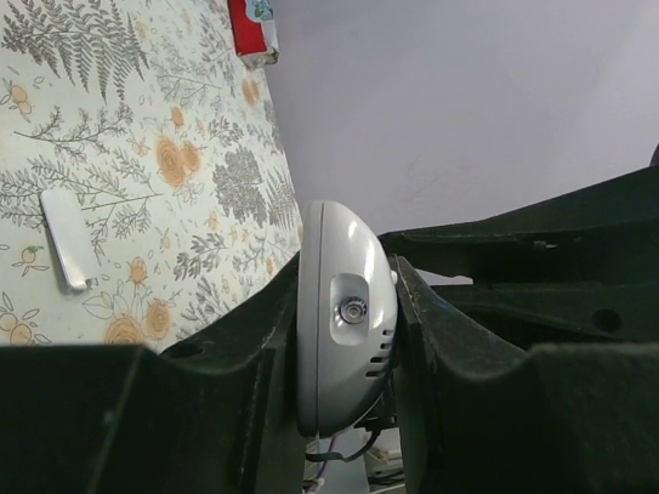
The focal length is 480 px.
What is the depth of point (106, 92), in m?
0.348
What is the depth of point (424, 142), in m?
0.797
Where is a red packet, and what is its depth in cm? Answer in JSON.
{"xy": [253, 21], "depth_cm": 67.3}
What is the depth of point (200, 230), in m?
0.440
